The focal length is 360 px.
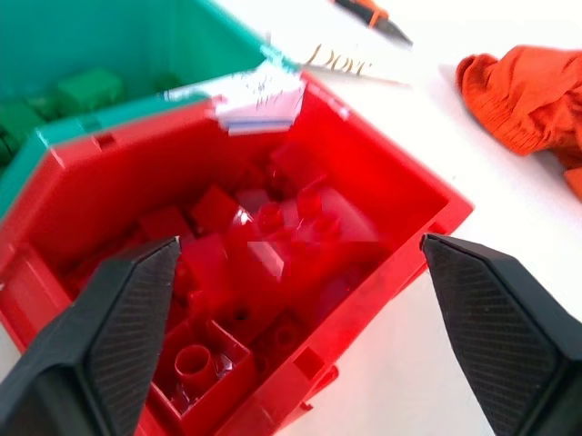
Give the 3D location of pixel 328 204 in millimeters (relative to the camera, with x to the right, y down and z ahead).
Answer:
(23, -6, 188)

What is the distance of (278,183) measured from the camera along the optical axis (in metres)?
0.20

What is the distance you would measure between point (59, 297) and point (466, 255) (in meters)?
0.12

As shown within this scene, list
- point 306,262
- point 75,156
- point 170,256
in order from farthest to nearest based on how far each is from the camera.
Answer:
point 306,262
point 75,156
point 170,256

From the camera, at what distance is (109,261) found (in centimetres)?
7.4

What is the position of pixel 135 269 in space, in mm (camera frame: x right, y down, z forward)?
(-30, 11, 72)

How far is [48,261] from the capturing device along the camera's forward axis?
0.14 meters

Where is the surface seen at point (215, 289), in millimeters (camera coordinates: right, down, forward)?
(-29, 30, 149)

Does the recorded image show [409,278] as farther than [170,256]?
Yes

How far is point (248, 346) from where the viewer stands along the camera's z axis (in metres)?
0.15

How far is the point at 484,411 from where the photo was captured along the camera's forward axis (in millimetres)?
74

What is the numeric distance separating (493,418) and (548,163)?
1.305 feet

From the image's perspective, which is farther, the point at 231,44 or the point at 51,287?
the point at 231,44

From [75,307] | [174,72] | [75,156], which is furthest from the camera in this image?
[174,72]

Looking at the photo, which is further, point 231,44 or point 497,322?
point 231,44

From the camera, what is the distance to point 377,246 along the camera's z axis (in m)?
0.18

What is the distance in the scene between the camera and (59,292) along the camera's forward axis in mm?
118

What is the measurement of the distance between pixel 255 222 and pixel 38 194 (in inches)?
3.32

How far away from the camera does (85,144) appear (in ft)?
0.40

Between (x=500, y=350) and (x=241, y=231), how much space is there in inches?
4.62

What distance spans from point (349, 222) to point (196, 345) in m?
0.10

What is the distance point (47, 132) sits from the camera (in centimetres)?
12.0
